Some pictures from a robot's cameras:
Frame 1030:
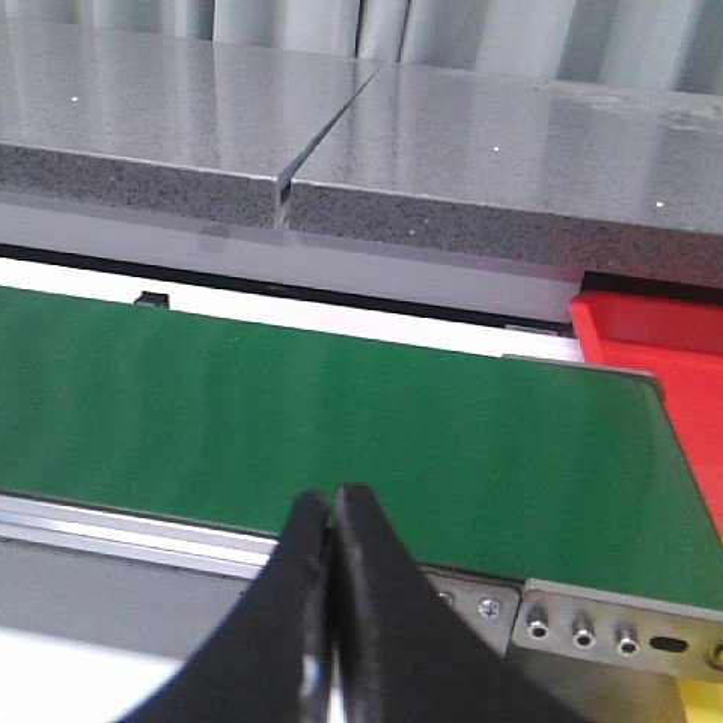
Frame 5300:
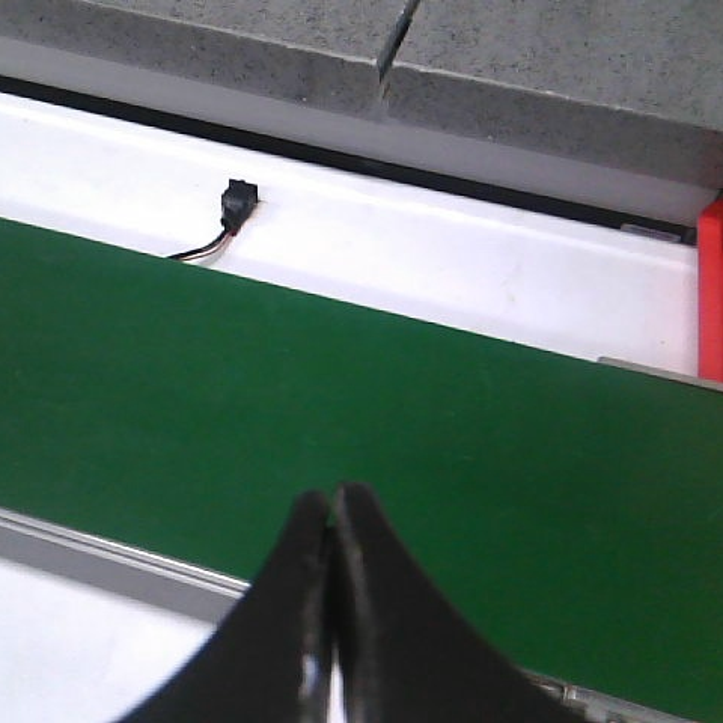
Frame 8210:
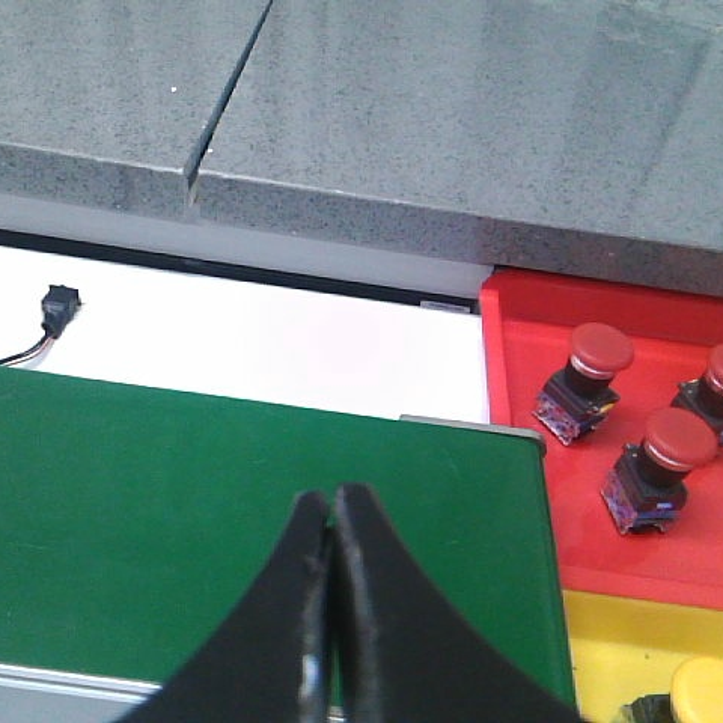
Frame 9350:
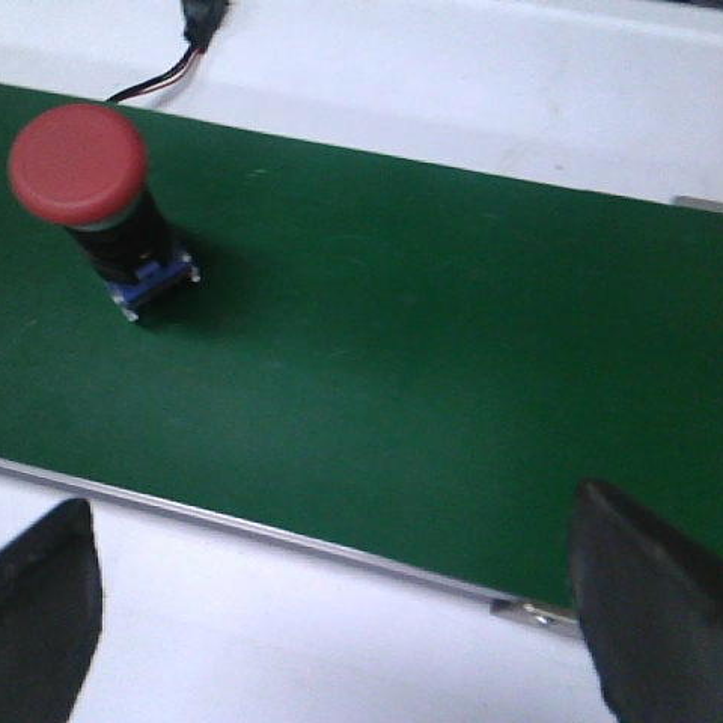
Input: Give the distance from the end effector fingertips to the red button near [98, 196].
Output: 4.7 inches
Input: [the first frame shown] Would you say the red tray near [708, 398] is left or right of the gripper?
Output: right
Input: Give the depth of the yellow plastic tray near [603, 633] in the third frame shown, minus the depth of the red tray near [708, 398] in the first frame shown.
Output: -3.9 inches
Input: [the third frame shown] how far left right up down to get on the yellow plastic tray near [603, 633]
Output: 5.4 inches right and 8.0 inches down
